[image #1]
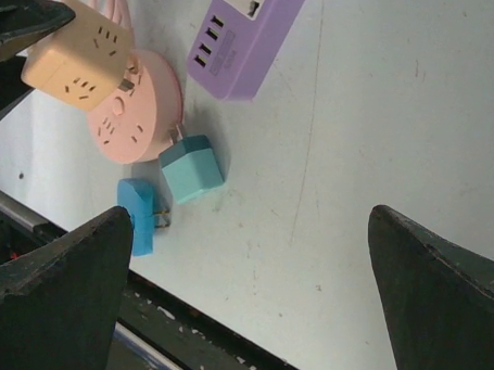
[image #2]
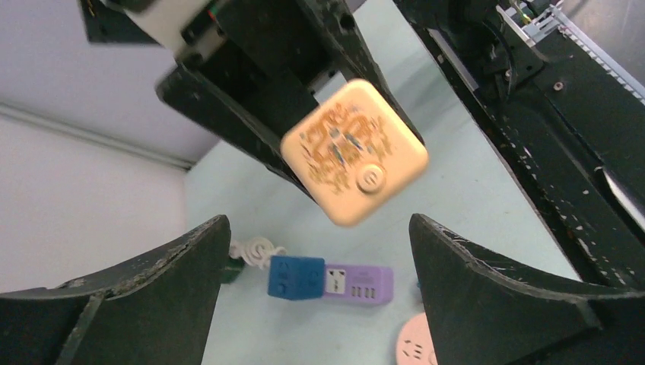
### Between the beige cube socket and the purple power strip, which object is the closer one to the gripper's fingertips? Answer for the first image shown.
the purple power strip

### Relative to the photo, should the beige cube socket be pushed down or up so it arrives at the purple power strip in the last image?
down

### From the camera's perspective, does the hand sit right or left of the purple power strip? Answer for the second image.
left

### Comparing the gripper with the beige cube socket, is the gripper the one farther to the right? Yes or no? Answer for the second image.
no

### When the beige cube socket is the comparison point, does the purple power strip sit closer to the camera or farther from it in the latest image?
farther

